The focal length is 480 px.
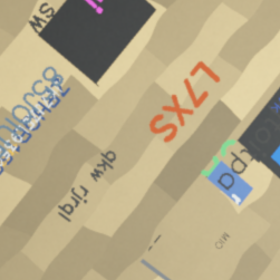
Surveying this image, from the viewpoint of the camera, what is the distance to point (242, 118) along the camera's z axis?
0.886 feet

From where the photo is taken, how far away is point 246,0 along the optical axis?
267 millimetres

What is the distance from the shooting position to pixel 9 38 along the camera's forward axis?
248mm

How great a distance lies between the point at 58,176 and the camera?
0.254 meters

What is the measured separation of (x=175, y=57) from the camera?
0.860ft

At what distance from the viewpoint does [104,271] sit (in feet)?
0.856
